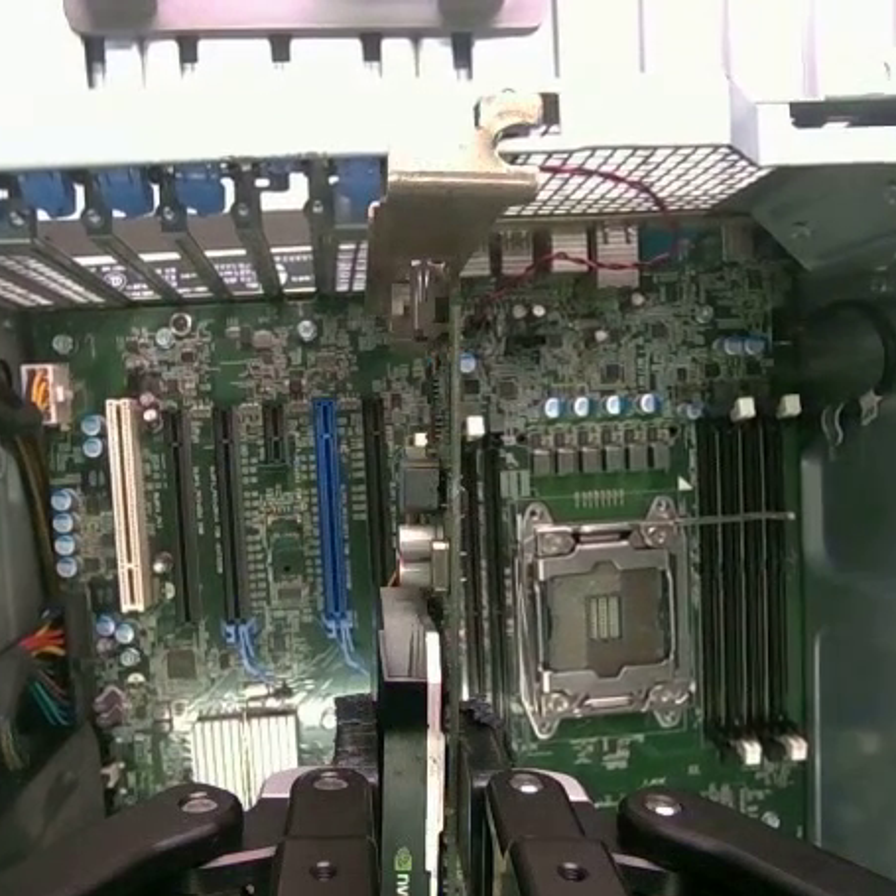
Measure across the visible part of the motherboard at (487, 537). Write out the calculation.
True span ≈ 31.3 cm
Opposite edges: (56, 551), (792, 528)
Apparent span = √((792 − 56)² + (551 − 528)²) = 736 px
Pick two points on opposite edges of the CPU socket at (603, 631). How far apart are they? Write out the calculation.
True span ≈ 8.3 cm
Opposite edges: (598, 525), (607, 714)
Apparent span = √((607 − 598)² + (714 − 525)²) = 189 px
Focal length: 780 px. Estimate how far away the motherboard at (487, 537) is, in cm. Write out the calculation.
Depth = focal length × true span / apparent span = 780 × 31.3 / 736 = 33.2 cm
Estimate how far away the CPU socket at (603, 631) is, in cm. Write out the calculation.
Depth = focal length × true span / apparent span = 780 × 8.3 / 189 = 34.3 cm
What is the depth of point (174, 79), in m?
0.33
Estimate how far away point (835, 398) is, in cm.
31.2
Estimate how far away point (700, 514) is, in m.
0.34
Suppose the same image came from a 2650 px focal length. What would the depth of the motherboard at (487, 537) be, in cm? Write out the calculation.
Depth = focal length × true span / apparent span = 2650 × 31.3 / 736 = 112.7 cm
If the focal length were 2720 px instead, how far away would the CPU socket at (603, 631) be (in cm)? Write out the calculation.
Depth = focal length × true span / apparent span = 2720 × 8.3 / 189 = 119.4 cm
